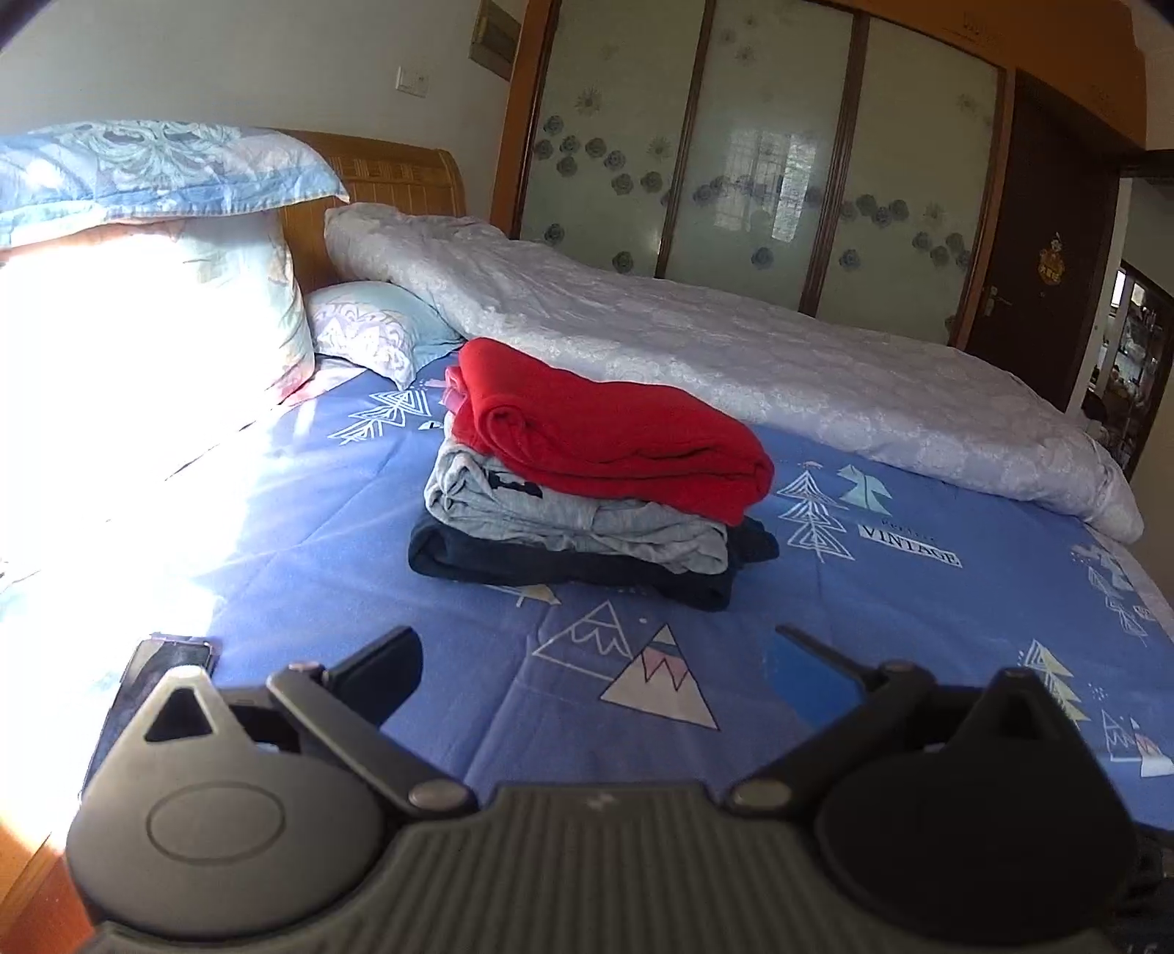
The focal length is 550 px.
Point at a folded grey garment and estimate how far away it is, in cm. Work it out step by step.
Pixel: (573, 518)
Opposite edges: (431, 471), (718, 573)
Size in the image = √((718 − 431)² + (573 − 471)²) = 305 px
Actual size ≈ 26.7 cm
Depth = focal length × actual size ÷ size in the image = 550 × 26.7 ÷ 305 = 48.1 cm
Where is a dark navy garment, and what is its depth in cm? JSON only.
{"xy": [580, 569], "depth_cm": 48.9}
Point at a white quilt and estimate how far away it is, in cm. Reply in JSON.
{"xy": [734, 346], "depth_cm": 114.7}
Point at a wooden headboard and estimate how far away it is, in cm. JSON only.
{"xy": [397, 177], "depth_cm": 125.6}
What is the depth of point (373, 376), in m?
0.855
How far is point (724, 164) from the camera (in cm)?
180.8
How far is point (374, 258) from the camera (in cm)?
101.3
